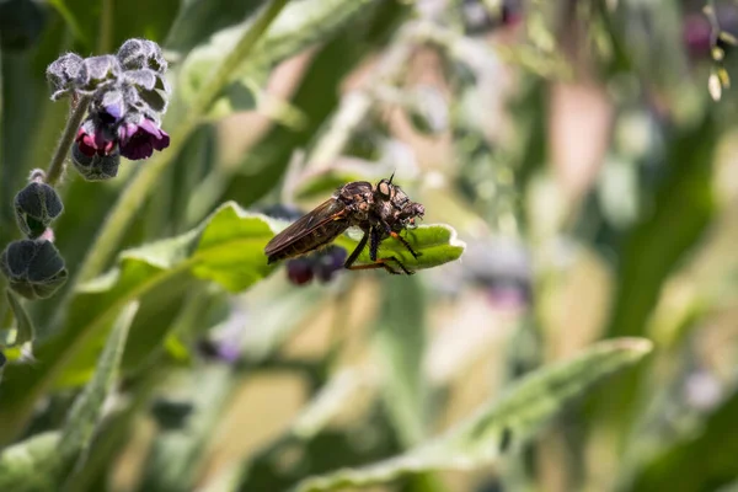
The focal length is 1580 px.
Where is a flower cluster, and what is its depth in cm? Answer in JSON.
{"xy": [115, 105], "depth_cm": 16.6}
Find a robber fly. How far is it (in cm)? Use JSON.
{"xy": [349, 213], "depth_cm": 19.8}
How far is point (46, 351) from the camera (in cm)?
21.7
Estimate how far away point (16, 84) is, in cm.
23.8
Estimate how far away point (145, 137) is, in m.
0.169
